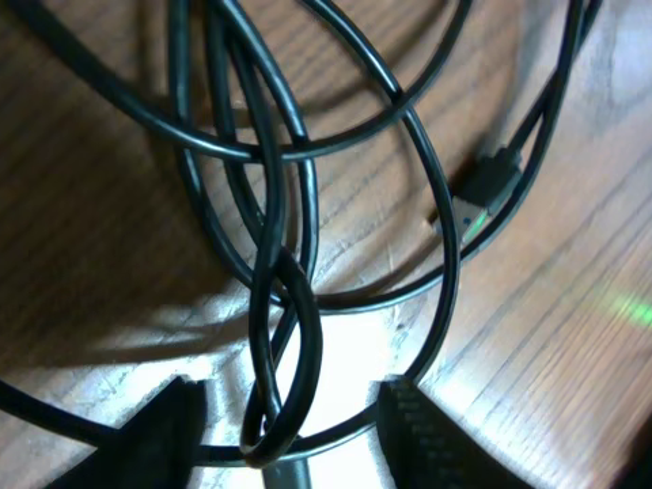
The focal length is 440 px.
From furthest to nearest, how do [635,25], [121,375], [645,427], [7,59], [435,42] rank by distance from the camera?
[645,427] → [635,25] → [435,42] → [121,375] → [7,59]

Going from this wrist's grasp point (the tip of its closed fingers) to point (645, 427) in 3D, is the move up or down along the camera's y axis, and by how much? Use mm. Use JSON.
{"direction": "down", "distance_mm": 62}

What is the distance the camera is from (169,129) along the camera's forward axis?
0.094 meters

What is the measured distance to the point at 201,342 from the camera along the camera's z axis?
0.394ft

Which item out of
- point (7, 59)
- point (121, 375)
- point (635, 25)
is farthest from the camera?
point (635, 25)

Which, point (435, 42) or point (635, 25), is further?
point (635, 25)

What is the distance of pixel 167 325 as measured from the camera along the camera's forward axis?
4.52 inches

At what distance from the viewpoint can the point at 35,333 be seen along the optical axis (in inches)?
3.93

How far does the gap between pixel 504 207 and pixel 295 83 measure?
83mm

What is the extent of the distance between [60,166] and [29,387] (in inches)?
2.14

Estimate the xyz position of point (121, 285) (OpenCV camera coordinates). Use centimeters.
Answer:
(-5.2, 1.0, 10.7)

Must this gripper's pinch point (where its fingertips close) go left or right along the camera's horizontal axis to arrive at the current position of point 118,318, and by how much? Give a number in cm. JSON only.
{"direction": "left", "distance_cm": 4.5}

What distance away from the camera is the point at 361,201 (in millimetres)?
136

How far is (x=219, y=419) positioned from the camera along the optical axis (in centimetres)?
12.6

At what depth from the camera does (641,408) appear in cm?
23.7

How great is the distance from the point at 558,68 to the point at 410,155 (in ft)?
0.206

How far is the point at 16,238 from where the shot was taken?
0.095m

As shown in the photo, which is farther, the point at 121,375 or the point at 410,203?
the point at 410,203

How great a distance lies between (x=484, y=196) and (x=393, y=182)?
30mm

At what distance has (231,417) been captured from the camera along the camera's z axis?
0.128 m

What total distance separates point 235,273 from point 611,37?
16.9 centimetres

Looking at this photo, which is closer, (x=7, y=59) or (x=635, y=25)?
(x=7, y=59)

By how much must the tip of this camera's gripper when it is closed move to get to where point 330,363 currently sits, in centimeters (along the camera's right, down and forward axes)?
(1.0, 0.4, 4.7)

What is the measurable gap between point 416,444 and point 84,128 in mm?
96

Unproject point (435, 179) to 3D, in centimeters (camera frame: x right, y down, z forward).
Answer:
(3.2, -1.9, 13.5)

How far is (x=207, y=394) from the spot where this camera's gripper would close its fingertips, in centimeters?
3.9

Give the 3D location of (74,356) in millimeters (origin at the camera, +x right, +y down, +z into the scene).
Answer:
(-63, 28, 105)
